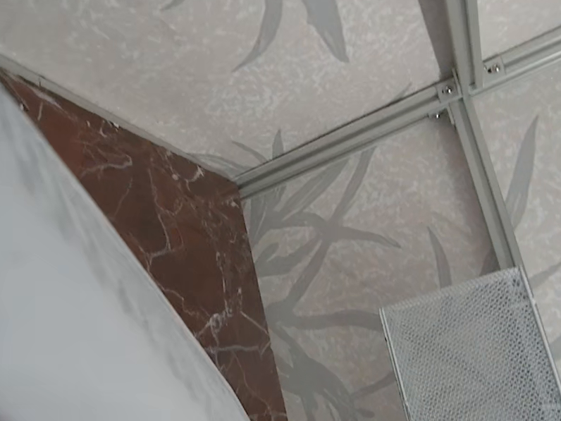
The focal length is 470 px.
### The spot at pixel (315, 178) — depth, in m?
0.812 m

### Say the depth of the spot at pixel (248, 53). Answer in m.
0.576 m

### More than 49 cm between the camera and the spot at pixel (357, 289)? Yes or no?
Yes

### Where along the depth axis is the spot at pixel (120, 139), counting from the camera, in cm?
56.1 cm

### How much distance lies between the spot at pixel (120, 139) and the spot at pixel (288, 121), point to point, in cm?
26.0 cm

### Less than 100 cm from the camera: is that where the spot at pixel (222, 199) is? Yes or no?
Yes

